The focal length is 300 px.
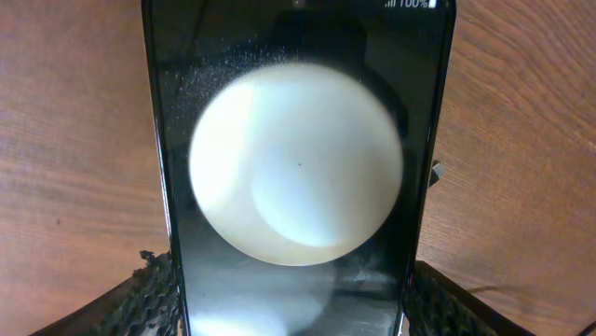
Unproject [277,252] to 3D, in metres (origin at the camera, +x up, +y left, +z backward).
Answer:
(-0.024, 0.006, -0.085)

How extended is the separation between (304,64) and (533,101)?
7.99 inches

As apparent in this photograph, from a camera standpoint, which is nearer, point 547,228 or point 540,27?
point 540,27

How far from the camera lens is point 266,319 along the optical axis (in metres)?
0.09

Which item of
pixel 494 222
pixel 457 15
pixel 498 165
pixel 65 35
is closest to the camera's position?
pixel 65 35

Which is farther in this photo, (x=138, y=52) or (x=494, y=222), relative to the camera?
(x=494, y=222)

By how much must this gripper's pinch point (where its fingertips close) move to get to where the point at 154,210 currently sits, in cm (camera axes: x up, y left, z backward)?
(0.9, 8.4, -8.1)

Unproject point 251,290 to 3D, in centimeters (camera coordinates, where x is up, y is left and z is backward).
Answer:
(-3.7, 1.4, -9.1)

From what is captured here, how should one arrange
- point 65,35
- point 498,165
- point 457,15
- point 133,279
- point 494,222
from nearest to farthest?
point 133,279 < point 65,35 < point 457,15 < point 498,165 < point 494,222

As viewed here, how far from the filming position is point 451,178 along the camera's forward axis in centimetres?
21.4

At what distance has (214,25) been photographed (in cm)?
7.0

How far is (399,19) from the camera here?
6.8 centimetres

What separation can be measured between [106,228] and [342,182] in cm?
15.9

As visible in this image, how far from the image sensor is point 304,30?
0.229 ft

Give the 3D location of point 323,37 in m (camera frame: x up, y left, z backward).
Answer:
(0.030, -0.006, -0.070)

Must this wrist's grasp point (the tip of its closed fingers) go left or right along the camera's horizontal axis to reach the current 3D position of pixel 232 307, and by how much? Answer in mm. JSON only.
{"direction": "left", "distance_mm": 19}

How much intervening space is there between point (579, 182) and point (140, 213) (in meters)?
0.33

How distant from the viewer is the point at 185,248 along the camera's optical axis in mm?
86

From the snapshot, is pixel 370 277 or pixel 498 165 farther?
pixel 498 165

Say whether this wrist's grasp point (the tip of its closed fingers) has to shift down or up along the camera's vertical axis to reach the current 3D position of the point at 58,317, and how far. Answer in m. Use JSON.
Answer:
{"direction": "down", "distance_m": 0.063}

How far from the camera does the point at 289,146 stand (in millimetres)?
76

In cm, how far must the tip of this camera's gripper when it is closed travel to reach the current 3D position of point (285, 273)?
0.8

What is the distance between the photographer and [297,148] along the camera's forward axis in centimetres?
7.6

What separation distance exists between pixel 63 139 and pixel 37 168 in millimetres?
22

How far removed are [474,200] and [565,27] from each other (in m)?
0.12

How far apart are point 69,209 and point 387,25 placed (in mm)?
184

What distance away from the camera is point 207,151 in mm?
77
